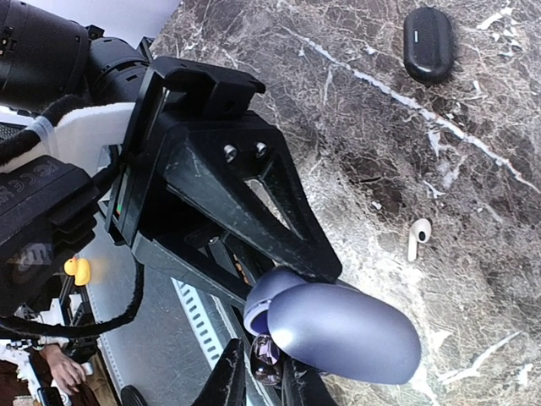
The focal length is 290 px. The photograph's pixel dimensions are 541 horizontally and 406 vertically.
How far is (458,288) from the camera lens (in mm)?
166

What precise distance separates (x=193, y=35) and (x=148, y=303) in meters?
0.406

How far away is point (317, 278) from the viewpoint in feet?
0.331

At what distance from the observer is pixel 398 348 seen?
0.073 m

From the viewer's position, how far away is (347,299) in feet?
0.259

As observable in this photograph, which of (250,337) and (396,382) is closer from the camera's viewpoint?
(396,382)

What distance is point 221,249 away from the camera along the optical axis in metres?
0.306

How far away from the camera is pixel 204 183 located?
0.097 meters

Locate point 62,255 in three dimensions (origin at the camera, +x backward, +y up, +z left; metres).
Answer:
(-0.083, -0.018, 0.069)

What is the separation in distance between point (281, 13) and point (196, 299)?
0.345m

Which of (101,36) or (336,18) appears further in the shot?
(336,18)

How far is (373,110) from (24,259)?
0.772 ft

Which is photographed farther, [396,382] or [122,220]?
[122,220]

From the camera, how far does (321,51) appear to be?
9.54 inches

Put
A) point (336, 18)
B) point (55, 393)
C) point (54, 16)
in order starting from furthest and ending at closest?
1. point (55, 393)
2. point (336, 18)
3. point (54, 16)

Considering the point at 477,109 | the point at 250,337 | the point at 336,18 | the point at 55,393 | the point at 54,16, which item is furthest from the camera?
the point at 55,393

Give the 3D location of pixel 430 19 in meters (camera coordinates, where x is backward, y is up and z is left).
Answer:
(-0.159, 0.136, -0.124)

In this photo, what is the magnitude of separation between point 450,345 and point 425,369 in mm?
27

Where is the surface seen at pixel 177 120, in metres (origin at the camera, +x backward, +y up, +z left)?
(-0.098, 0.030, 0.030)

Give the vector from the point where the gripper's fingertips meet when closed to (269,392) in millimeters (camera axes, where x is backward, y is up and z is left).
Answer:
(-163, -142, -7)

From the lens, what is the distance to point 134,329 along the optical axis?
16.91 inches

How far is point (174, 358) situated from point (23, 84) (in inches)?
14.89

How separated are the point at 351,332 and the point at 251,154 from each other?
7.9 cm

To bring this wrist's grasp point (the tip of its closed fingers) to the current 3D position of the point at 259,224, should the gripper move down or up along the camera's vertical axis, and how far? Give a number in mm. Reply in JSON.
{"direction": "up", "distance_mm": 45}

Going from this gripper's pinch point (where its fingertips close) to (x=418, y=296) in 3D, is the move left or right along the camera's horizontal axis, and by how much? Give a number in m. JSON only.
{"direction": "right", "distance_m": 0.113}

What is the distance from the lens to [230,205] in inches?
3.87

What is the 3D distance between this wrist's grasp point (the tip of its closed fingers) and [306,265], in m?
0.035
